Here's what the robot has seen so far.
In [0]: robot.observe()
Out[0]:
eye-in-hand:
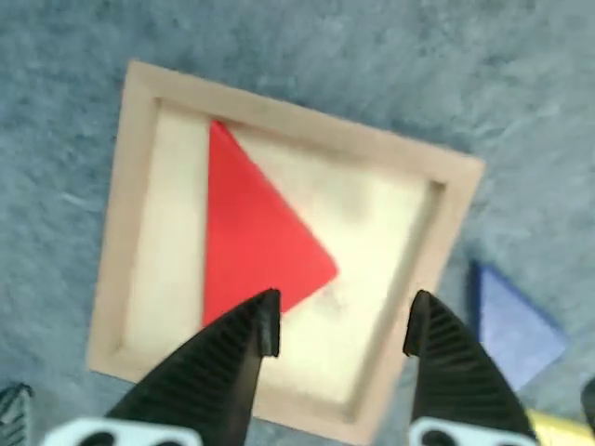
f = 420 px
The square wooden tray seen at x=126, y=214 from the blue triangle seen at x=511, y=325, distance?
Just about 14.5cm.
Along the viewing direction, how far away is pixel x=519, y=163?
Pixel x=519, y=163 sits about 14.6cm away.
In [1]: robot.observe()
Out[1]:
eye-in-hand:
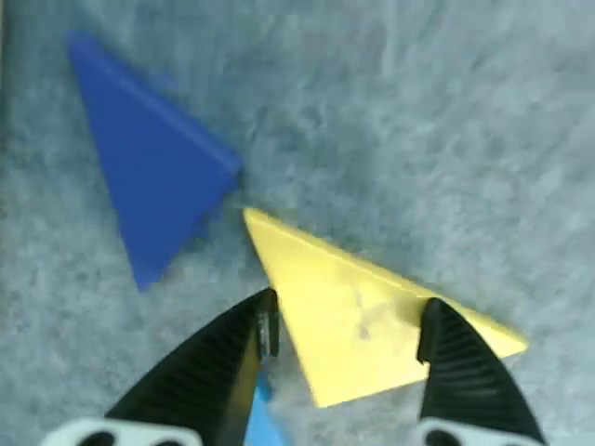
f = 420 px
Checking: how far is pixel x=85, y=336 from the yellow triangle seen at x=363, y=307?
Looks like 8.7cm.
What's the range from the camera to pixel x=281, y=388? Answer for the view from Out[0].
17.4cm from the camera.
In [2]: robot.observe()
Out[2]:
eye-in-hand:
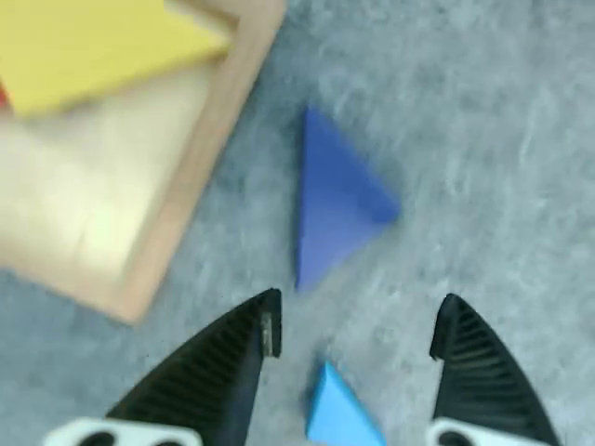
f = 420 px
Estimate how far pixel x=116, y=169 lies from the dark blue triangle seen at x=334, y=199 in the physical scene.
About 7.4cm apart.
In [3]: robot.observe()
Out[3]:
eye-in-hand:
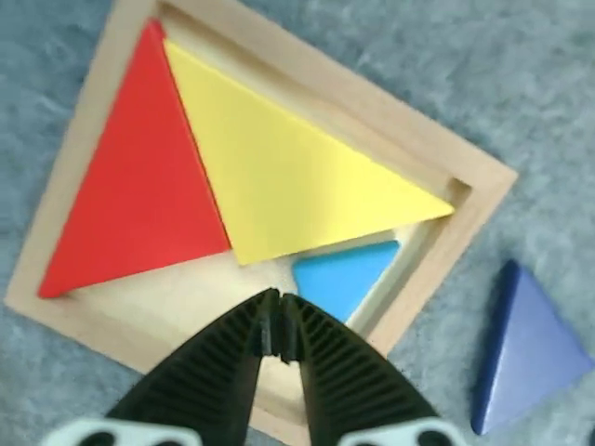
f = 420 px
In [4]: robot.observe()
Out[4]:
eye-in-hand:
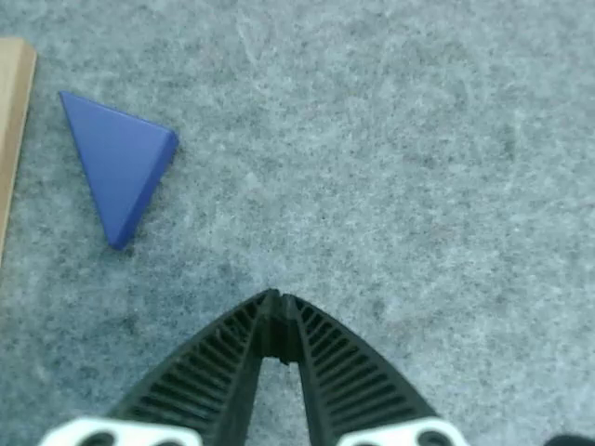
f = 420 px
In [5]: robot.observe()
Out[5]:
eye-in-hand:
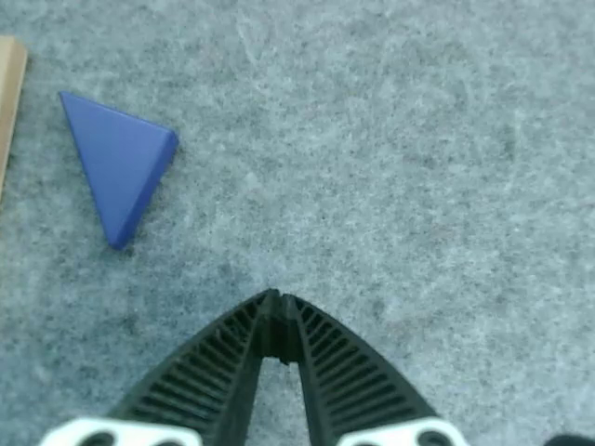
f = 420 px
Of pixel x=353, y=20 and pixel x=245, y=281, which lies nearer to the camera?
Pixel x=245, y=281, it seems.
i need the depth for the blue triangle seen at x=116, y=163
Roughly 14.8cm from the viewpoint.
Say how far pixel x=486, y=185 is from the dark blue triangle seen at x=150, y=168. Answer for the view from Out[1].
It's about 8.1cm.
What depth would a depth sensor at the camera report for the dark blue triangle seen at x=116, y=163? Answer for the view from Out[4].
Around 14.8cm.
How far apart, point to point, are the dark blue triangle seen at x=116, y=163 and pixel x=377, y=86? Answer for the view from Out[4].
It comes to 10.0cm.
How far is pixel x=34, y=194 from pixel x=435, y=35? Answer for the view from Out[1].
Somewhere around 10.7cm.
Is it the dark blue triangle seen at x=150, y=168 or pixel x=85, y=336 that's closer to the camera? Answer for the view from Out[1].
The dark blue triangle seen at x=150, y=168 is in front.
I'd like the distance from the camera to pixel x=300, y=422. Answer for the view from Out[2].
Around 17.1cm.
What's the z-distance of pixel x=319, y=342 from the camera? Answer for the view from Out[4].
I'd estimate 10.3cm.
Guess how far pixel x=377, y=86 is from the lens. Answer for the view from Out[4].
16.2cm.
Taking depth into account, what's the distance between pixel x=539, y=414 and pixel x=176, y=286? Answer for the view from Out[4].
12.6cm
